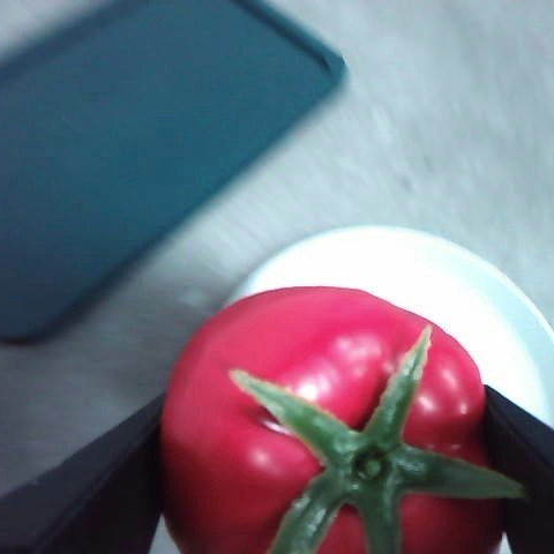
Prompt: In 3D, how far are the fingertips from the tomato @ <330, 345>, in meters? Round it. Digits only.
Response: 0.03

